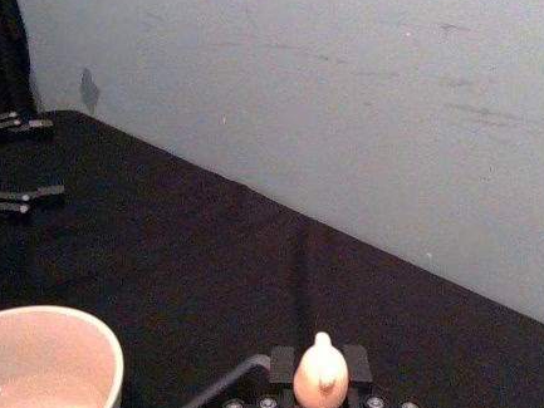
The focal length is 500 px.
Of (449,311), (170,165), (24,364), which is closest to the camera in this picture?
(24,364)

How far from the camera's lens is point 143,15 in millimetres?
639

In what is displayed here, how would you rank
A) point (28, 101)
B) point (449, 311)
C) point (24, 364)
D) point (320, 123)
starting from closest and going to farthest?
1. point (24, 364)
2. point (449, 311)
3. point (320, 123)
4. point (28, 101)

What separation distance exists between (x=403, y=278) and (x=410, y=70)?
18.2 cm

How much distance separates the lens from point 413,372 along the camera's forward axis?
35.6 centimetres

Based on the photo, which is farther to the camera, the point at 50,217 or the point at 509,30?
the point at 50,217

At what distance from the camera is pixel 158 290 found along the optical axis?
443 mm

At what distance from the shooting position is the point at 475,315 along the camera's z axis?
1.315 ft

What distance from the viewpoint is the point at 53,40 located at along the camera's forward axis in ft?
2.747

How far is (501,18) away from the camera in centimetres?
34.2

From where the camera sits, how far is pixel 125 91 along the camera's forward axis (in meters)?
0.737

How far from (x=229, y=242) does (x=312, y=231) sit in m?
0.086

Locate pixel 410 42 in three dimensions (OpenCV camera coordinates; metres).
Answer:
(0.113, -0.132, 0.398)

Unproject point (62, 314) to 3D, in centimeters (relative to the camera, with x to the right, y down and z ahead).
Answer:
(-13.0, 6.9, 31.1)

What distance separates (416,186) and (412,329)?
12.9cm

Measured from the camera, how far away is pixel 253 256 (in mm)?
479

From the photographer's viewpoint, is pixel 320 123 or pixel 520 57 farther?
pixel 320 123

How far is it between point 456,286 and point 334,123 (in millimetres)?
191

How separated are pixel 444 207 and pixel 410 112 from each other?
0.293ft

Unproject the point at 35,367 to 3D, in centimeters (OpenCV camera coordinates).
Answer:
(-15.2, 10.5, 32.3)

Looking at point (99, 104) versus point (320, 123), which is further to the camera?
point (99, 104)

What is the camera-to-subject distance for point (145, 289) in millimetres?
444

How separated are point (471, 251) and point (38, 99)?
871 mm
